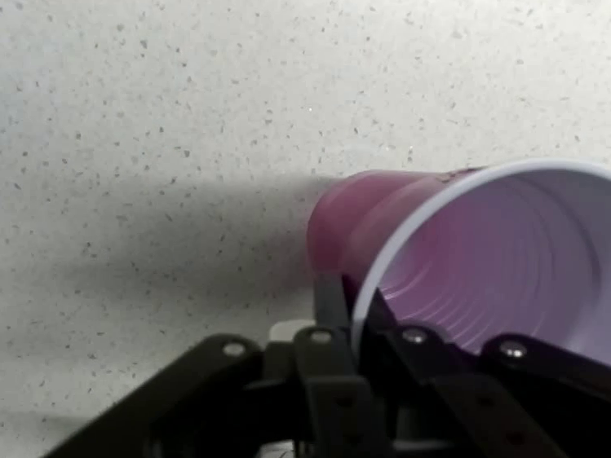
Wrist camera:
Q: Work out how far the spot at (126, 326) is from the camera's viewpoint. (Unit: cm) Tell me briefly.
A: The spot at (126, 326) appears at a camera distance of 29.3 centimetres.
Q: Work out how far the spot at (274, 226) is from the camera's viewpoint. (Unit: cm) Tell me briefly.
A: The spot at (274, 226) appears at a camera distance of 29.4 centimetres.
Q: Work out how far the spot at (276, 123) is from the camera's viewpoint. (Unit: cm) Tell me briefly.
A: The spot at (276, 123) appears at a camera distance of 28.4 centimetres.
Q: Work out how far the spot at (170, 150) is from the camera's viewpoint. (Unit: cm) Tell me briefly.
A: The spot at (170, 150) appears at a camera distance of 27.9 centimetres.
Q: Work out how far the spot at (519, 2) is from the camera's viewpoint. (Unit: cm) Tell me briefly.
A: The spot at (519, 2) appears at a camera distance of 28.9 centimetres.
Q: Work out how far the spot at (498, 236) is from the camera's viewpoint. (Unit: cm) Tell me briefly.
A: The spot at (498, 236) appears at a camera distance of 22.6 centimetres.
